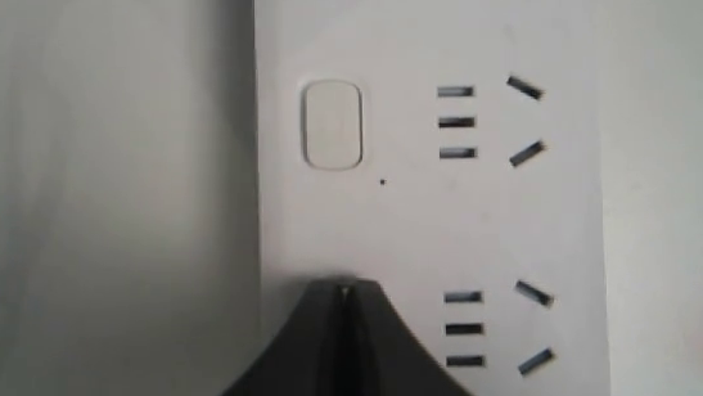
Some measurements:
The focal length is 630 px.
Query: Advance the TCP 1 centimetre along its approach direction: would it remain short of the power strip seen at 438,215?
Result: Yes.
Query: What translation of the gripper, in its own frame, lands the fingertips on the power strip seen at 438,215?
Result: 2.1 centimetres right, 2.2 centimetres up, 2.1 centimetres forward.
